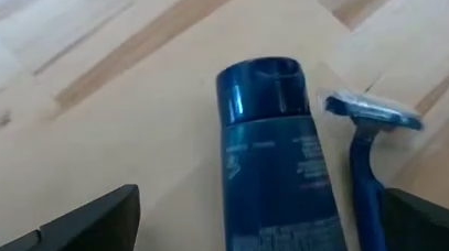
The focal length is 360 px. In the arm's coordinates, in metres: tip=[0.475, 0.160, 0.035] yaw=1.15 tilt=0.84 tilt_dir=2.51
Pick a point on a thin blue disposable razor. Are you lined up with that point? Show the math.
Thin blue disposable razor: at (372, 199)
Going straight down, the gripper lands at: (261, 209)
Gap right in the image ≈ 0.038 m
Gap up in the image ≈ 0.005 m
Image right, in the arm's axes = (cos(yaw), sin(yaw)) = (cos(1.15), sin(1.15)) = (0.408, 0.913)
Image up, in the arm's axes = (-sin(yaw), cos(yaw)) = (-0.913, 0.408)
Move = gap right × image right + gap up × image up = 0.038 × (0.408, 0.913) + 0.005 × (-0.913, 0.408) = (0.011, 0.037) m
Goal = tip + move = (0.475, 0.160) + (0.011, 0.037) = (0.486, 0.197) m
Length of the move = √(0.011² + 0.037²) = 0.039 m
Lined up (within 0.02 m)? 0.039 ≥ 0.02, so no
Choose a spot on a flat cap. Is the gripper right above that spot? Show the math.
Flat cap: at (263, 91)
Going straight down, the gripper lands at: (261, 209)
Gap right in the image ≈ -0.006 m
Gap up in the image ≈ 0.027 m
Image right, in the arm's axes = (cos(yaw), sin(yaw)) = (cos(1.15), sin(1.15)) = (0.408, 0.913)
Image up, in the arm's axes = (-sin(yaw), cos(yaw)) = (-0.913, 0.408)
Move = gap right × image right + gap up × image up = -0.006 × (0.408, 0.913) + 0.027 × (-0.913, 0.408) = (-0.027, 0.006) m
Goal = tip + move = (0.475, 0.160) + (-0.027, 0.006) = (0.448, 0.166) m
Length of the move = √((-0.027)² + 0.006²) = 0.028 m
Lined up (within 0.02 m)? 0.028 ≥ 0.02, so no
